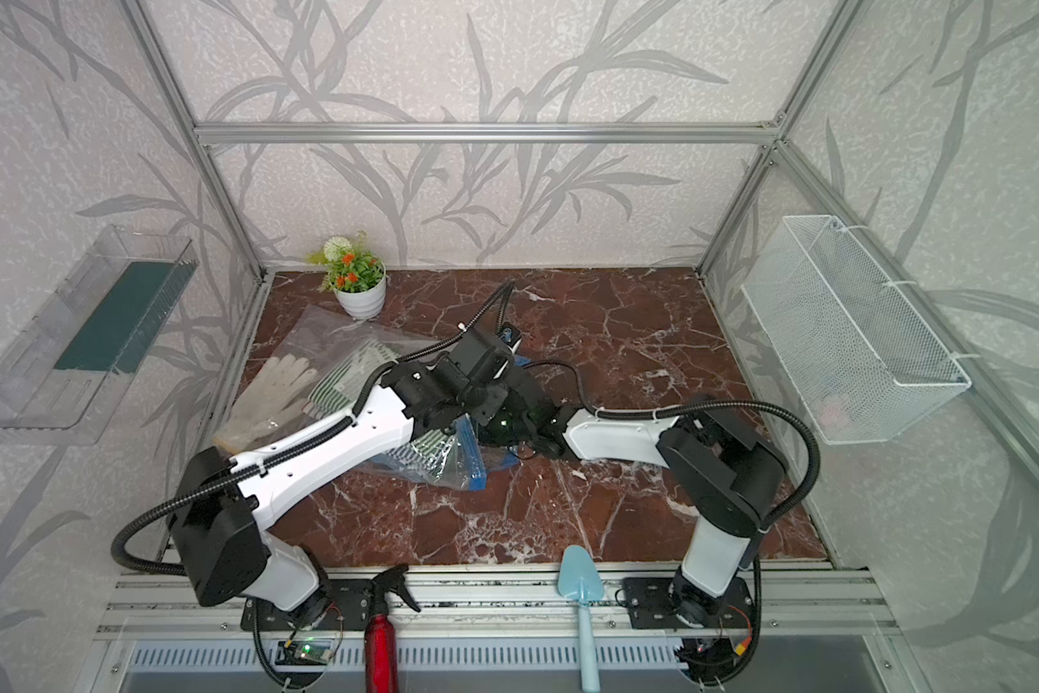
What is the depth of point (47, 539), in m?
0.648
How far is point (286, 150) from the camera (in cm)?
101.1
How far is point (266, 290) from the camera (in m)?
1.214
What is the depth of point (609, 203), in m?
1.129
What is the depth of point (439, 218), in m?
1.157
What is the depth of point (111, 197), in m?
0.766
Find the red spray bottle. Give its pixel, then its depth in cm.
(381, 640), 69.5 cm
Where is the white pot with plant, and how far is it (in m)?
(356, 276), 1.006 m
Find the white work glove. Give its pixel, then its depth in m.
(280, 379), 1.016 m
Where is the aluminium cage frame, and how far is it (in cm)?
(131, 610), 76.3 cm
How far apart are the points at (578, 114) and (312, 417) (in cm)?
81.5
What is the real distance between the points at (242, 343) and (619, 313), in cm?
91.4
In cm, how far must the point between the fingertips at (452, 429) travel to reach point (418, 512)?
15.7
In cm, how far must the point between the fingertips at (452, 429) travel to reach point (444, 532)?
17.7
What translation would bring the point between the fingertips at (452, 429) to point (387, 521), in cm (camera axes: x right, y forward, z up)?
-11.5, -5.0, -15.0
